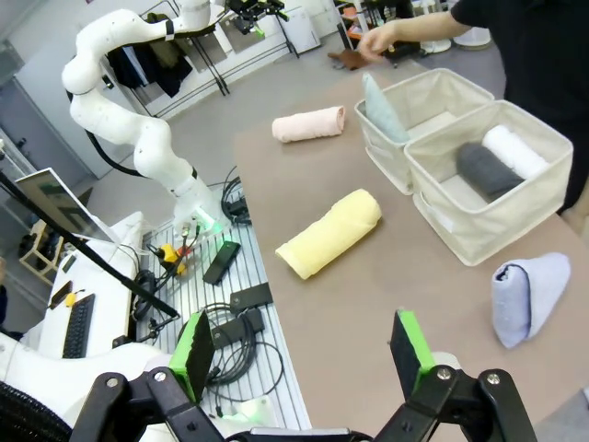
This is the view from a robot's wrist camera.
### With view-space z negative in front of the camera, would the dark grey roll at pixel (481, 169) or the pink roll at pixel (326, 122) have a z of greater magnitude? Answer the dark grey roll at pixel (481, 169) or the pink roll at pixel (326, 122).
the pink roll

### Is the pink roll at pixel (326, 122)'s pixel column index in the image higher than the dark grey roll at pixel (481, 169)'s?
no

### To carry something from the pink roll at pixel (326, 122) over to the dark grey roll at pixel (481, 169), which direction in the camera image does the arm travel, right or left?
right

